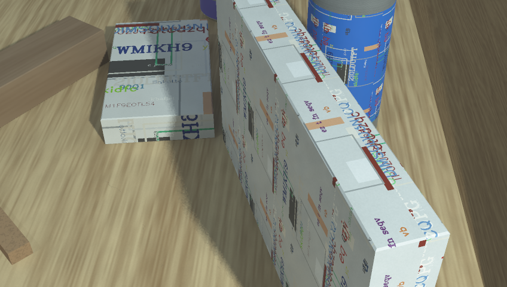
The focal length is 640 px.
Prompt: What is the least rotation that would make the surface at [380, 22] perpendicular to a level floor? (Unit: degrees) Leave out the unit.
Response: 0

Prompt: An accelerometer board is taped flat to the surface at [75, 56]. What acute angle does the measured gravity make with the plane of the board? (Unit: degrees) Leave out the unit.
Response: 0

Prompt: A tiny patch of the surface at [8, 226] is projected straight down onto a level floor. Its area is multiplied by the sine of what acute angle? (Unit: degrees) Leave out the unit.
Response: 90

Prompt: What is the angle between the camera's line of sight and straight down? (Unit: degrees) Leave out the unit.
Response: 50

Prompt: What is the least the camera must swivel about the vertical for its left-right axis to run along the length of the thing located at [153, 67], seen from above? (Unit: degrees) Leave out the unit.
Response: 85

